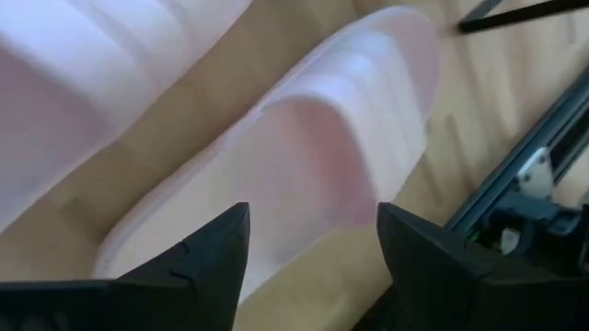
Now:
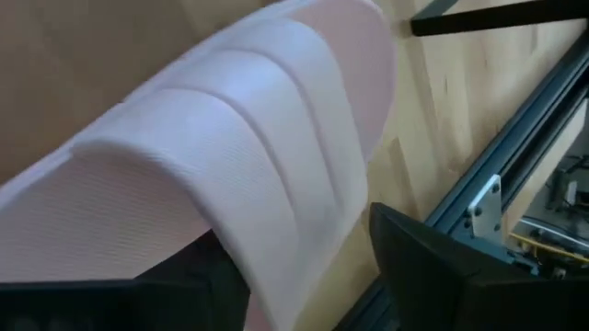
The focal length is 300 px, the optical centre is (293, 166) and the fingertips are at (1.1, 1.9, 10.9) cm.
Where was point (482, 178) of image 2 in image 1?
[530, 150]
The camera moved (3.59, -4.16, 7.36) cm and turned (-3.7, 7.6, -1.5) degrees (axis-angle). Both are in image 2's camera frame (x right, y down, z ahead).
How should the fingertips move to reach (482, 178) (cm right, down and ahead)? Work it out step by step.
Same point in image 1: (530, 150)
Lens distortion: small
With the camera's turn undone = (530, 150) rotated by (3.7, -7.6, 1.5) degrees = (473, 138)
Shift in y = 138 - 178 = -40 px
Pixels from centre = 138 - 166 = -28 px
Depth = (focal length · move down - pixels from centre · move ahead) / shift = (300 · (-4.16) - (-28) · 7.36) / (-40) = (-1248 - (-206.08)) / (-40) = -1041.92 / (-40) = 26.0 cm
Right of the camera ≈ 16.6 cm
Down from the camera ≈ 1.1 cm
From the fingertips = (right, down, depth) - fingertips = (16.6, 1.1, 26.0) - (1.1, 1.9, 10.9) = (15.5, -0.8, 15.1) cm
If I closed now, would that point be between the fingertips? no
